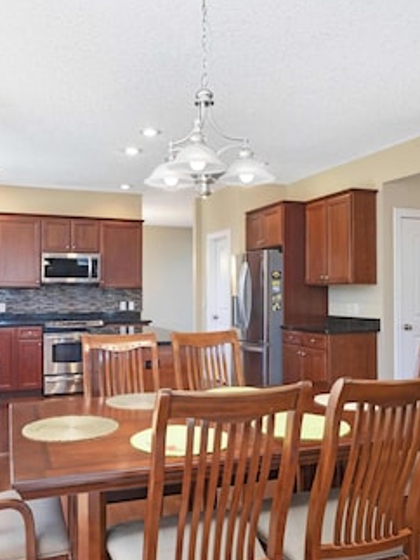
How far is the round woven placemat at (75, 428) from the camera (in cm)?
201.0
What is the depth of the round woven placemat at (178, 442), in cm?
182.9
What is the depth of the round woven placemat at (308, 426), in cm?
196.9
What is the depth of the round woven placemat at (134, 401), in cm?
248.8
